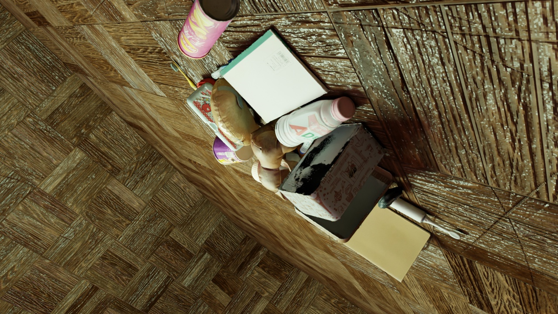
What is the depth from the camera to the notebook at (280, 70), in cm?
77.0
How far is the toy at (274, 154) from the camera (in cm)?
97.7
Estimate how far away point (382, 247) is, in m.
0.985
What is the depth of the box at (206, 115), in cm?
107.5
